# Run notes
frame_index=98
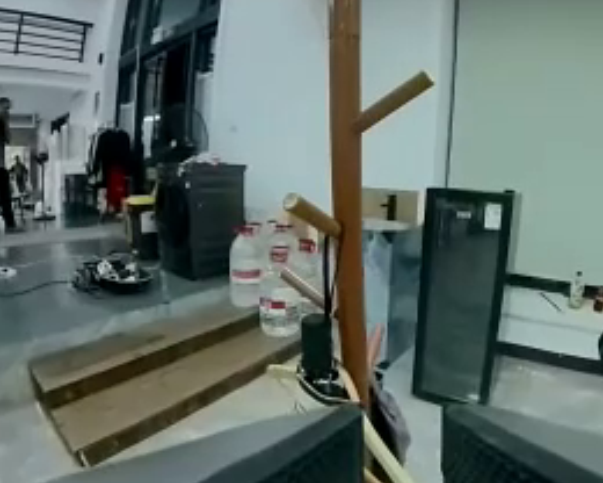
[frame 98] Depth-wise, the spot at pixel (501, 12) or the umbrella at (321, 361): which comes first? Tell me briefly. Going with the umbrella at (321, 361).
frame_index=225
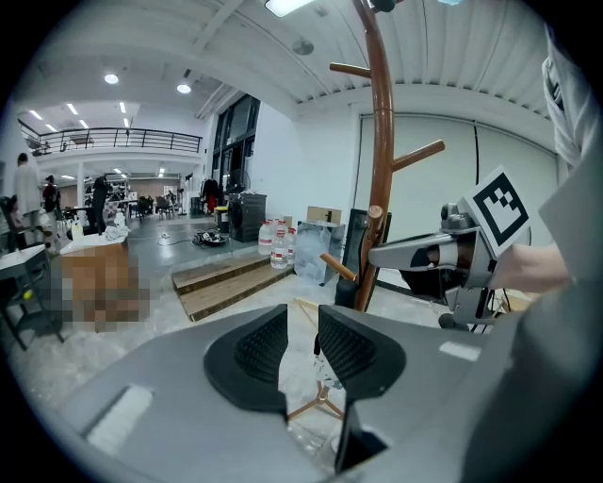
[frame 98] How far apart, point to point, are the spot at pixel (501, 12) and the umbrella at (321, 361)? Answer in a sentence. The distance is about 2.37 meters.
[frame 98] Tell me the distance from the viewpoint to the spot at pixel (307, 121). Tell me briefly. Estimated at 2.59 meters.
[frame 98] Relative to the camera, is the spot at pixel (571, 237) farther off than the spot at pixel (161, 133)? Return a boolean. false
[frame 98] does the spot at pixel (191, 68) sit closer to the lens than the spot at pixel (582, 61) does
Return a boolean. false
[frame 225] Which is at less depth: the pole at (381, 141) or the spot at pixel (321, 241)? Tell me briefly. Should be the pole at (381, 141).
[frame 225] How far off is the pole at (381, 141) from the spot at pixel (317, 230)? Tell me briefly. ~1.53 meters
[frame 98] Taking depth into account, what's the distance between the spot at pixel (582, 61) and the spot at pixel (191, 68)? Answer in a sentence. I get 3.93 meters.
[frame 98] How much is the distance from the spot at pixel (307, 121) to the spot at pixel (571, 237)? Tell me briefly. Estimated: 2.01 meters.
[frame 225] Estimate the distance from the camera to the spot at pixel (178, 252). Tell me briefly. Somewhere near 1.62 meters.
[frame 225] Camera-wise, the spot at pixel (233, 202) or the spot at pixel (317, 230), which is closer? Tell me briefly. Should be the spot at pixel (317, 230).
